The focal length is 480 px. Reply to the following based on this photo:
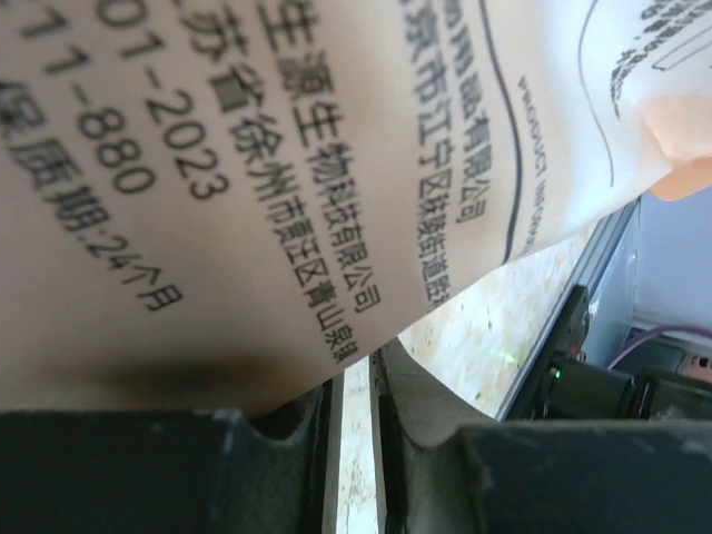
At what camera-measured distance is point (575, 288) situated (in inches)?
17.43

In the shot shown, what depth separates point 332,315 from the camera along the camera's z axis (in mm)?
86

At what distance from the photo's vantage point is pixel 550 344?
406 mm

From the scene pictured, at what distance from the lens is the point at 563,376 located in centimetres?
38.9

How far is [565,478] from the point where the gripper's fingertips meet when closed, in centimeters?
11.9

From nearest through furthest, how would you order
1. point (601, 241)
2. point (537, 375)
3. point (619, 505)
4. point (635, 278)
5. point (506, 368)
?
point (619, 505) → point (506, 368) → point (537, 375) → point (601, 241) → point (635, 278)

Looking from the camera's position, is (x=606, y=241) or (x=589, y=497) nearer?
(x=589, y=497)

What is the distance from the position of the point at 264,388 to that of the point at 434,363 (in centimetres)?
18.6

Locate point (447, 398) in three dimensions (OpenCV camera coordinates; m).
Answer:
(0.017, 0.024, 0.087)

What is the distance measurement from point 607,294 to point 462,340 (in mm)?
342

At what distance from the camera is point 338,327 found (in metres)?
0.089

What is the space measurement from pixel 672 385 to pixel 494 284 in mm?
156

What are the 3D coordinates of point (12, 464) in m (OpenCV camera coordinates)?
(-0.023, 0.013, 0.032)

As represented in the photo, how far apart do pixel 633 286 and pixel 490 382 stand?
17.30 inches

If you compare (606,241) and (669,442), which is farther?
(606,241)

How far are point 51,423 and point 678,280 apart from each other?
2.508 ft

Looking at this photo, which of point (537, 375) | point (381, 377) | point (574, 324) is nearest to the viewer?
point (381, 377)

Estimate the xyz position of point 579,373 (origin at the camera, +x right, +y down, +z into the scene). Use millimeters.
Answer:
(180, 86, 387)

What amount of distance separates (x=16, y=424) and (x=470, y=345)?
0.904ft

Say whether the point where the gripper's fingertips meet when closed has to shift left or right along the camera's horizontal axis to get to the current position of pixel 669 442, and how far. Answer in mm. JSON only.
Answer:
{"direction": "right", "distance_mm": 22}

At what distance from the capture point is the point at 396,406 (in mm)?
82

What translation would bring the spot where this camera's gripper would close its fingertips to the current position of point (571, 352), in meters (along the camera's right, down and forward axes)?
(0.196, 0.058, 0.287)

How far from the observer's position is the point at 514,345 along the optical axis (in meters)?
0.354

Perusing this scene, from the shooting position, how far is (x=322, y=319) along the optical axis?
0.283 feet

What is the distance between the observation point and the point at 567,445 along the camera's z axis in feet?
0.107

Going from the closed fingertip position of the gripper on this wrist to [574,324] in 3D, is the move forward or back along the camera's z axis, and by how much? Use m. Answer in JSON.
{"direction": "forward", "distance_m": 0.283}

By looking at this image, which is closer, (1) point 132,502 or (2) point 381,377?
(1) point 132,502
